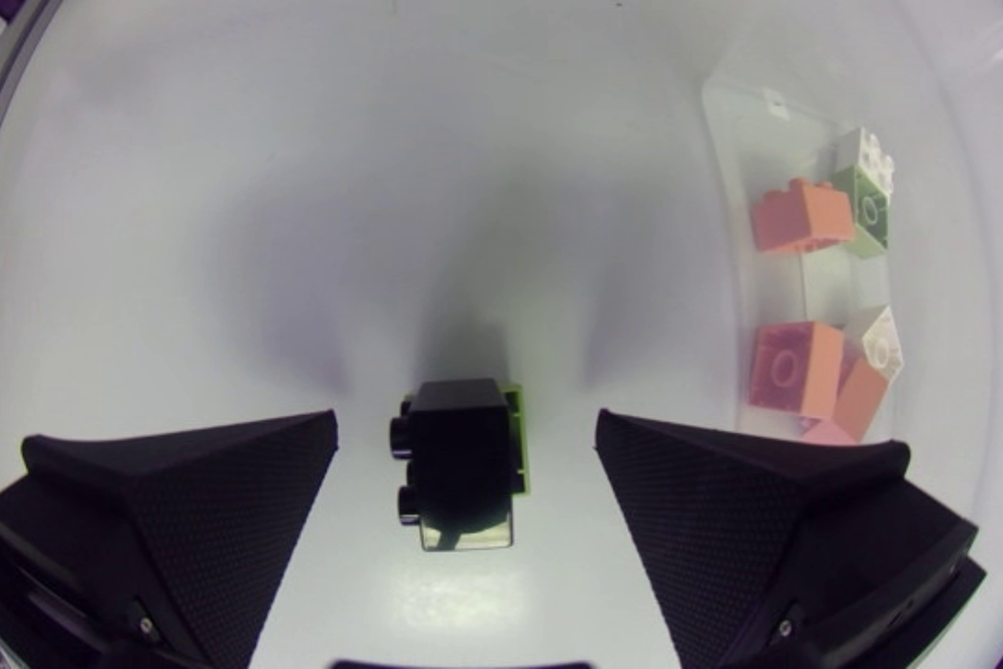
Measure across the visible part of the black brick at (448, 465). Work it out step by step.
Real size ≈ 2.2 cm
Endpoints: (408, 468), (521, 460)
Apparent size = √((521 − 408)² + (468 − 460)²) = 113 px
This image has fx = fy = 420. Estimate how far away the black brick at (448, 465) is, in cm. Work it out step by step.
Distance = focal length × real size / apparent size = 420 × 2.2 / 113 = 8.2 cm
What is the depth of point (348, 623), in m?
0.123
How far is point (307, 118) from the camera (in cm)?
13.8
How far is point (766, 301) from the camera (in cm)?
14.0
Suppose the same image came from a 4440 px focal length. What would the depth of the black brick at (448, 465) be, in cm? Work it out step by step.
Distance = focal length × real size / apparent size = 4440 × 2.2 / 113 = 86.4 cm
